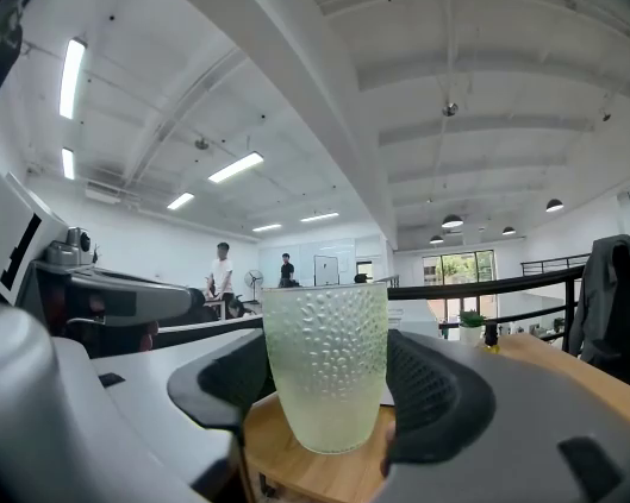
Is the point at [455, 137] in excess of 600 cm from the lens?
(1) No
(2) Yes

1

